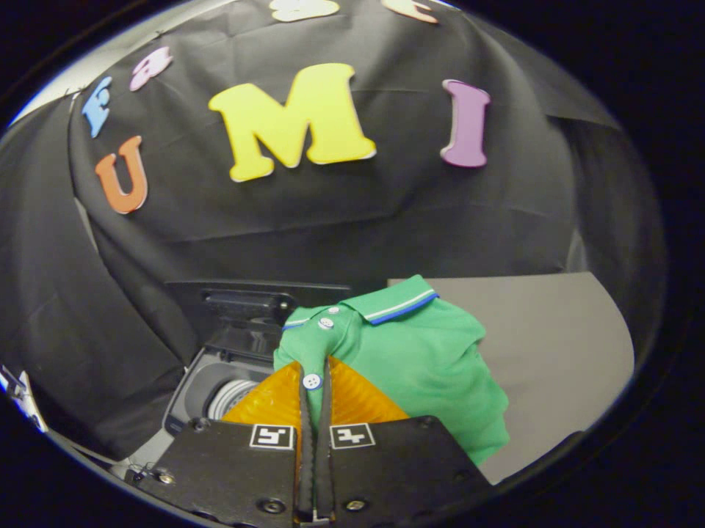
the booth wall at (297, 219) camera range (cm): 60.7
the washing machine at (208, 381) camera range (cm): 40.7
nearer the camera, the spot at pixel (378, 125) or the spot at pixel (289, 268): spot at pixel (378, 125)
the spot at pixel (372, 204) or the spot at pixel (233, 370) farther away: spot at pixel (372, 204)
